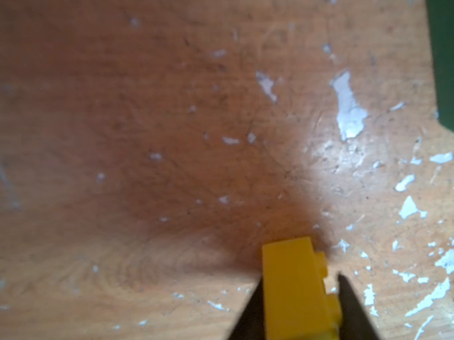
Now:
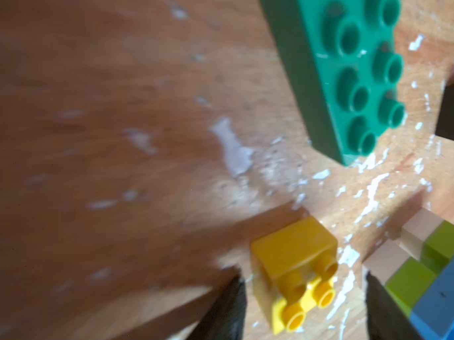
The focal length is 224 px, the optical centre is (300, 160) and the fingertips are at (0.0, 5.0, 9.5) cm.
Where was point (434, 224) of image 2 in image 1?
out of view
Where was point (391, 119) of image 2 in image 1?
out of view
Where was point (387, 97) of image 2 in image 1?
out of view
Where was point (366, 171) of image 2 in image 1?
out of view
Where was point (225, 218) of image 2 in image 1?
[324, 181]
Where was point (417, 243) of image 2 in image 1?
out of view
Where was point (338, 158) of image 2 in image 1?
out of view
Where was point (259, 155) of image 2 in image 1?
[373, 120]
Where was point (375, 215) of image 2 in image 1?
out of view
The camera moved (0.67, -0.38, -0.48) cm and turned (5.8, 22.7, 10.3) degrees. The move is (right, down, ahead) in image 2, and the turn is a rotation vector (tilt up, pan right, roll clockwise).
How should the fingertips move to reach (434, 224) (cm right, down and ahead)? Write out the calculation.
Same point in image 1: out of view, so can't triangulate
Estimated depth ≈ 18.2 cm
Right of the camera ≈ 10.9 cm
Down from the camera ≈ 4.9 cm
From the fingertips = (right, down, depth) - fingertips = (10.9, 4.9, 18.2) - (0.0, 5.0, 9.5) = (10.9, -0.1, 8.7) cm
Is that point where the fingertips would close? no
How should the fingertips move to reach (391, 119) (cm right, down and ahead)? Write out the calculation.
Same point in image 1: out of view, so can't triangulate
Estimated depth ≈ 7.9 cm
Right of the camera = (x - centre x) * depth / focal length = (391 - 300) * 7.9 / 224 = 3.2 cm
Down from the camera = (y - centre y) * depth / focal length = (119 - 160) * 7.9 / 224 = -1.4 cm
From the fingertips = (right, down, depth) - fingertips = (3.2, -1.4, 7.9) - (0.0, 5.0, 9.5) = (3.2, -6.4, -1.6) cm
Is that point where the fingertips would close? no
